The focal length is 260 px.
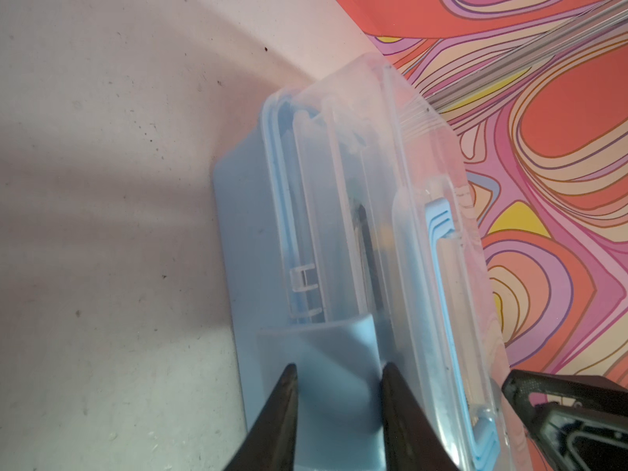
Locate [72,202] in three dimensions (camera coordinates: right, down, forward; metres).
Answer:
(-0.110, -0.014, 0.131)

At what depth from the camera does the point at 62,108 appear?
135mm

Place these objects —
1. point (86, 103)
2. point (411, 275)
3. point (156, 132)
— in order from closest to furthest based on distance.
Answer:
point (411, 275) → point (86, 103) → point (156, 132)

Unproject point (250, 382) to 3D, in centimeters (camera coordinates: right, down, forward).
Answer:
(-3.7, 8.2, 16.1)

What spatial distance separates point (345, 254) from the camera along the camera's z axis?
116 millimetres

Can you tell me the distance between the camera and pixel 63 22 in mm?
142

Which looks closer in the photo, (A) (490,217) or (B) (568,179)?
(B) (568,179)

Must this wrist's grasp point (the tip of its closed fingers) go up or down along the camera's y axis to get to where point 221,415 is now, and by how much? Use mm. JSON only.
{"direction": "down", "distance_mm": 48}

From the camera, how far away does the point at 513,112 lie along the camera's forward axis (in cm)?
57.0

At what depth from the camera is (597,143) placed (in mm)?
468

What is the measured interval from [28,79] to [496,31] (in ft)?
2.307

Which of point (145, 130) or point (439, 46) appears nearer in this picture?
point (145, 130)

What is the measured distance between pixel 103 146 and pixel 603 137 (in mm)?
761

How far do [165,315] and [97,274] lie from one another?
0.036 meters

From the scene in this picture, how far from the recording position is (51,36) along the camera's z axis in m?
0.137

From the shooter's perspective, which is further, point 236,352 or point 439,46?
point 439,46

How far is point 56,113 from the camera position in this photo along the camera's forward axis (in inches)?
5.24

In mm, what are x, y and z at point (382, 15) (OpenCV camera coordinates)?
(123, -363, 449)

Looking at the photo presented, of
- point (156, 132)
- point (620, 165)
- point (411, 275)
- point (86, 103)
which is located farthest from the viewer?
point (620, 165)

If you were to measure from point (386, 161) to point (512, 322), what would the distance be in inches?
25.83

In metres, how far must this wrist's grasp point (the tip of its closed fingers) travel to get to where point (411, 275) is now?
0.047

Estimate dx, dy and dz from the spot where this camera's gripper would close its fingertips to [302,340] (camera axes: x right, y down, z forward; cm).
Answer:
(-1.2, -1.4, 0.1)

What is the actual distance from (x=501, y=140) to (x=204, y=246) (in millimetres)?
697

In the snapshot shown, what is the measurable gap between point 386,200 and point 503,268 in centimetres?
63.0

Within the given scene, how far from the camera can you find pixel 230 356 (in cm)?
17.0

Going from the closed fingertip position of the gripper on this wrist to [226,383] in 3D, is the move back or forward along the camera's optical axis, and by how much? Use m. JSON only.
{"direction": "forward", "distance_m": 0.071}

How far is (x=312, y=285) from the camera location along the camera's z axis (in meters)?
0.122
